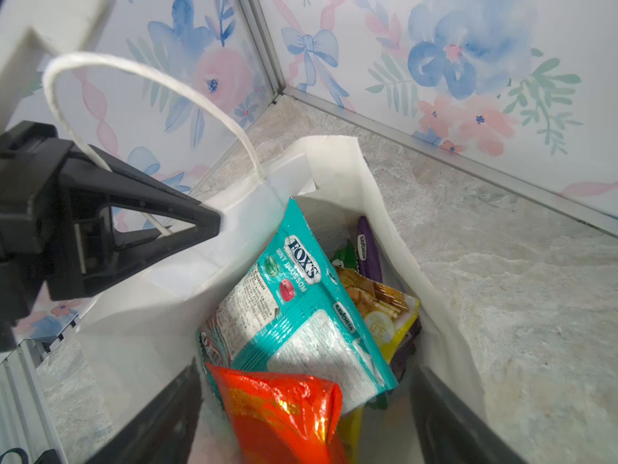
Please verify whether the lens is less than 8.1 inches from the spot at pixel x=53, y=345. no
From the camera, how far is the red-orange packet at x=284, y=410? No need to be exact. roughly 6 inches
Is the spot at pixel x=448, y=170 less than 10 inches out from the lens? no
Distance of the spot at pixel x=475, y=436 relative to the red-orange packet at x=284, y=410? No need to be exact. roughly 5 inches
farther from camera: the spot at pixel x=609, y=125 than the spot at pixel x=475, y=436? yes
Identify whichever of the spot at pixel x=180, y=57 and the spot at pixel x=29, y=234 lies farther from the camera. the spot at pixel x=180, y=57
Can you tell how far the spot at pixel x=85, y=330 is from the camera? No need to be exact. roughly 6 inches
